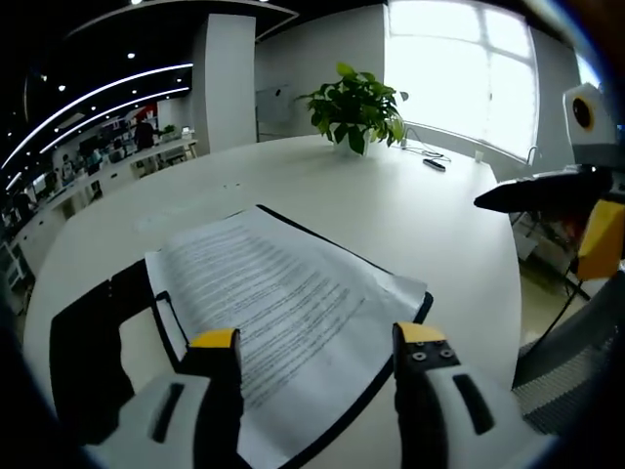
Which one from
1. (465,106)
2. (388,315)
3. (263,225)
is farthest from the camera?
(465,106)

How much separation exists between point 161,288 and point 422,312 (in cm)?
28.4

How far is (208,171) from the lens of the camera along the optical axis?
59.5 cm

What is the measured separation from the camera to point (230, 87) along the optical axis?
6.684ft

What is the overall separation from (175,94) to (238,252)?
728.3cm

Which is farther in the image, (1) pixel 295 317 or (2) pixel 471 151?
(2) pixel 471 151

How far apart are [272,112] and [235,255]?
11.145 feet

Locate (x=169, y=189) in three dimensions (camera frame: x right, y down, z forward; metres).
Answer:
(-0.429, -0.135, 0.487)

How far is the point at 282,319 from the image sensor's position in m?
0.166

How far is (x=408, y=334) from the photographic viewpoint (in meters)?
0.086

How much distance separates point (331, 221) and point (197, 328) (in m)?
0.243

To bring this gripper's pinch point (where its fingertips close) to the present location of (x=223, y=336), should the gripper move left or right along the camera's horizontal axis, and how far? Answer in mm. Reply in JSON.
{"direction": "left", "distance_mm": 50}

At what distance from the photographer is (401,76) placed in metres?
1.630

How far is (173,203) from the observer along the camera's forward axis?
397mm

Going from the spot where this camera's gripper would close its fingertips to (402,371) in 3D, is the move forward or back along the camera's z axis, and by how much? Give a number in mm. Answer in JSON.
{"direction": "back", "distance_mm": 50}

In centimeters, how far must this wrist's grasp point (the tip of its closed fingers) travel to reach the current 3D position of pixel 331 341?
4.2

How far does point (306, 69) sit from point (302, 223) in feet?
10.025

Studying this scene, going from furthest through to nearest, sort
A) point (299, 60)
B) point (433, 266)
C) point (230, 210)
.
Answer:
point (299, 60)
point (230, 210)
point (433, 266)

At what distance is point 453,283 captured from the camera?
20.6 centimetres

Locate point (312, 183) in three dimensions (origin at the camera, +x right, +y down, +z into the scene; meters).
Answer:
(-0.006, -0.120, 0.470)

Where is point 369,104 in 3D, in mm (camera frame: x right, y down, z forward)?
(179, -425, 555)

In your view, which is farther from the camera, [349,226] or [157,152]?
[157,152]

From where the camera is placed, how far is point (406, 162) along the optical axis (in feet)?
2.340

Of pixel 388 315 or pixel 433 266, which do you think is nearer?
pixel 388 315

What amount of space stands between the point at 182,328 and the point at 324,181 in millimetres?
424

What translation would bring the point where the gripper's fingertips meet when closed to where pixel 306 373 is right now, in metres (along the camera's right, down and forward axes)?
(-0.010, 0.042, 0.009)

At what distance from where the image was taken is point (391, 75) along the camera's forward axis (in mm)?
1696
